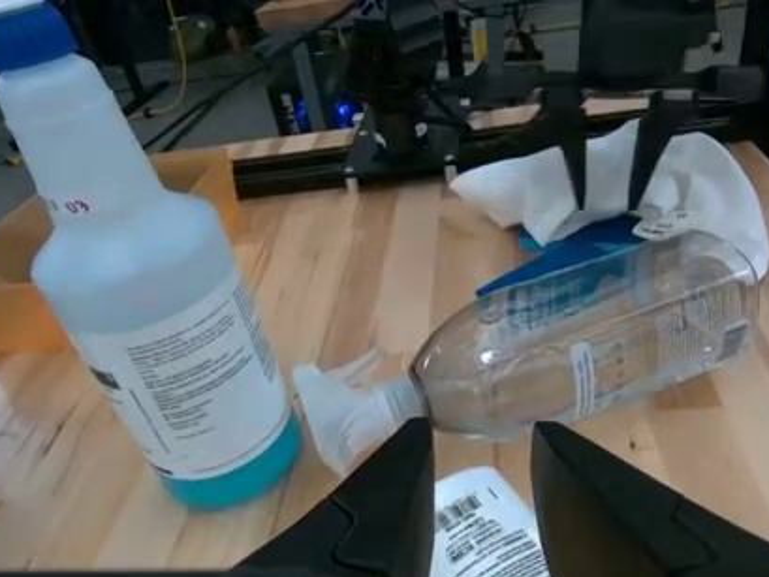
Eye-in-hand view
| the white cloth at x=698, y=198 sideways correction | 194 mm to the right |
